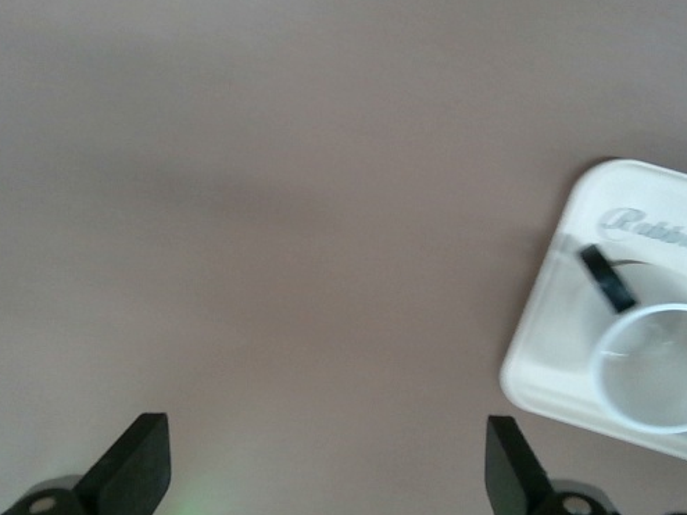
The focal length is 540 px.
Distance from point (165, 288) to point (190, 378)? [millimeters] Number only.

94

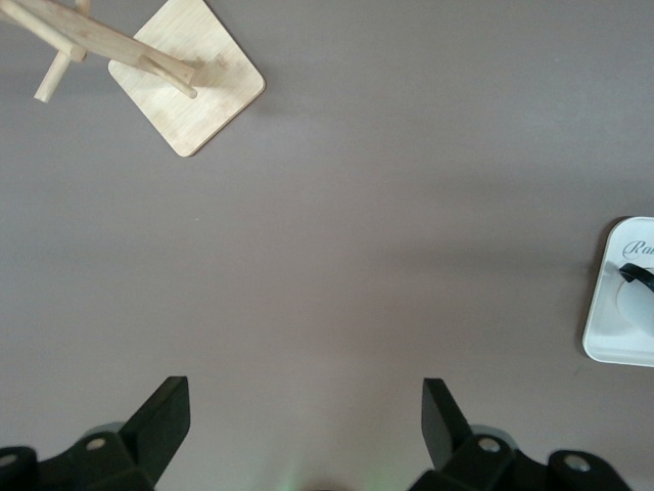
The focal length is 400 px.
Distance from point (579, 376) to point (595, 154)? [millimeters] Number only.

335

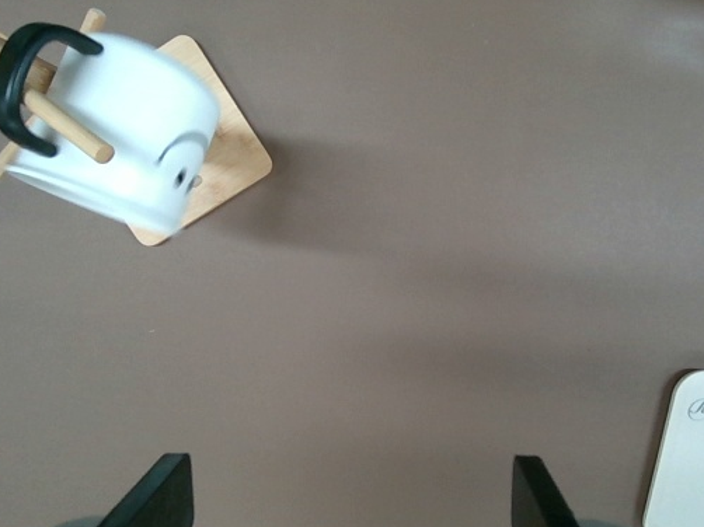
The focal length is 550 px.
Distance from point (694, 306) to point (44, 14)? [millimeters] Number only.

763

